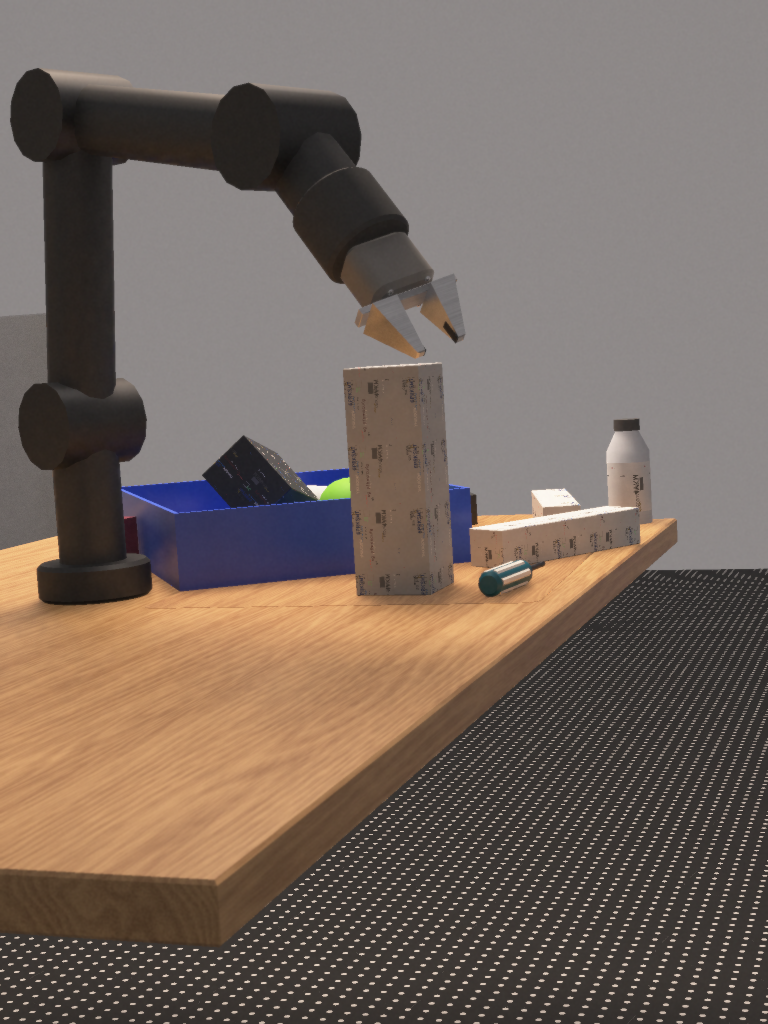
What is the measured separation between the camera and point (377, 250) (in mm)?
1231

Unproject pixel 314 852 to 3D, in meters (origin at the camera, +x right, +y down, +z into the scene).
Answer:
(-0.034, 0.166, 0.792)

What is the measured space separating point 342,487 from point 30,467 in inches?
125.30

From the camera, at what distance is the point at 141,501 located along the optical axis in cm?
173.4

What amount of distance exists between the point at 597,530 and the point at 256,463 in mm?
359

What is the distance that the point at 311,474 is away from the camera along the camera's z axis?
6.541 ft

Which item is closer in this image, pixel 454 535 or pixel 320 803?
pixel 320 803

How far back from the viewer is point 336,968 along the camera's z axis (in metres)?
2.400

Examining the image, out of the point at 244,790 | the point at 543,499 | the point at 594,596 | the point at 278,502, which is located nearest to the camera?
the point at 244,790

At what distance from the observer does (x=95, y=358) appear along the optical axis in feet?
4.936

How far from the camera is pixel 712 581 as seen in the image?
5.882 m

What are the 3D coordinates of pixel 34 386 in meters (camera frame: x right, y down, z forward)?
(-0.324, -0.116, 1.511)

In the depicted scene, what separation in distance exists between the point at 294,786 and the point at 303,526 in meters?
0.768

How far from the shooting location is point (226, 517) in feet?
5.124

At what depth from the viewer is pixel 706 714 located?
385.0 centimetres

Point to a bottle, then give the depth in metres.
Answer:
[629, 469], 1.870 metres

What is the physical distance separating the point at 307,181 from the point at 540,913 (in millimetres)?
1628

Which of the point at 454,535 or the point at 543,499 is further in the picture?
the point at 543,499
